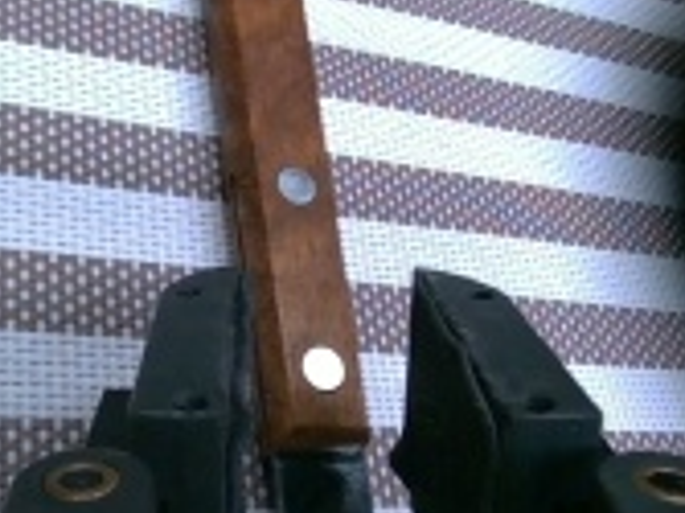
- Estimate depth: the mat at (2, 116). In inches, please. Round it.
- 5 in.
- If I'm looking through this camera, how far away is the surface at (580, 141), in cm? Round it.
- 18 cm.
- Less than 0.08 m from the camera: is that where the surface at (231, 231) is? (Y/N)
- N.
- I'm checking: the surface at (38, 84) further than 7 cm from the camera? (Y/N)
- Y.
